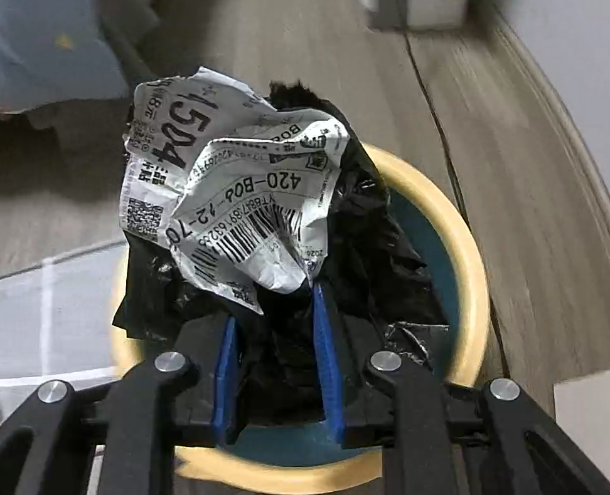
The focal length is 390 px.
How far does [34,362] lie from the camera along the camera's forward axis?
0.901 ft

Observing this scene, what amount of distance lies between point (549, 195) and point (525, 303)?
196 mm

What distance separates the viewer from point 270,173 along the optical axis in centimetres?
9.8

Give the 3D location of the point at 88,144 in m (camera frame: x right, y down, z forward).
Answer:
(-0.421, -0.192, 0.647)

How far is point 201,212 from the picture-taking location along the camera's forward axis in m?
0.096

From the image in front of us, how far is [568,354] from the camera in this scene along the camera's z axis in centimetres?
44.0

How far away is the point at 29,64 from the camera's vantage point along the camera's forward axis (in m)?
0.422

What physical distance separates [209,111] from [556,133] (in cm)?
66.2

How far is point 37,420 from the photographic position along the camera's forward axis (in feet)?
0.181

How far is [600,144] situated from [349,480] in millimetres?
563

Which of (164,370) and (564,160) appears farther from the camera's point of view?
(564,160)

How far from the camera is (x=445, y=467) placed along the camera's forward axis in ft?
0.183

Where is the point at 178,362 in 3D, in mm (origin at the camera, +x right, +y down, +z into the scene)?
(-27, 26, 78)

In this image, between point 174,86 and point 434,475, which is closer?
point 434,475

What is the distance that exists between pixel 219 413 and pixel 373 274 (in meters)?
0.080

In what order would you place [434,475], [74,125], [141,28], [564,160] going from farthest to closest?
[141,28]
[74,125]
[564,160]
[434,475]

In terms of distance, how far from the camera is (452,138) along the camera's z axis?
0.607 metres

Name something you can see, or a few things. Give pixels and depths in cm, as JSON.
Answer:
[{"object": "white shipping label", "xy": [232, 193], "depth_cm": 9.7}]
